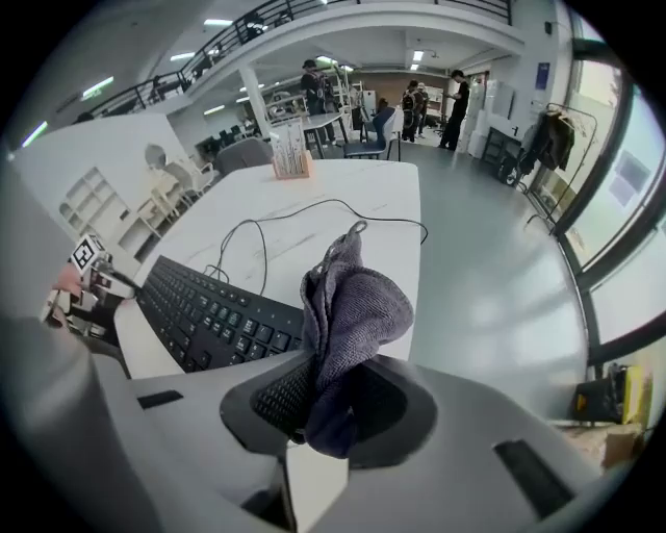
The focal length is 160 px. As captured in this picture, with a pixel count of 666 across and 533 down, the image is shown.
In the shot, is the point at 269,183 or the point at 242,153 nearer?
the point at 269,183

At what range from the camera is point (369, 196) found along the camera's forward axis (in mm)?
273

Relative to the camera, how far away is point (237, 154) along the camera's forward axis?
0.81 metres

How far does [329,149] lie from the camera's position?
2677mm

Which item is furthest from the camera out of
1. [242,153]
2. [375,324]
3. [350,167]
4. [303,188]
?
[242,153]

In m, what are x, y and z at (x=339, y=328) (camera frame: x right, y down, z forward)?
(0.005, 0.034, 0.091)

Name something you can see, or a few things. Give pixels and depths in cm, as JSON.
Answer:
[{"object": "bunched grey-purple cloth", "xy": [349, 303], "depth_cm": 9.6}]

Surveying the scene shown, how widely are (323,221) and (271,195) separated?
18.3 cm

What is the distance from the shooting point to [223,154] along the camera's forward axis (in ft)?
2.51

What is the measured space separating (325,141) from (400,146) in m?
1.76

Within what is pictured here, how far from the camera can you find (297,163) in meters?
0.34

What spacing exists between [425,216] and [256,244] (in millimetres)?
1640

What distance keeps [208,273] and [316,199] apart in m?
0.24

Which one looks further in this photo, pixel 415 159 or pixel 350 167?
pixel 415 159

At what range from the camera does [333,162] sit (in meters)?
0.39

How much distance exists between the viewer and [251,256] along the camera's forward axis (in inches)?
9.09

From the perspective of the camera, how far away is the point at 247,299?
0.16 metres

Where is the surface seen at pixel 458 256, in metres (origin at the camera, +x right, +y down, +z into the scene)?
(1.056, -0.128, 1.103)
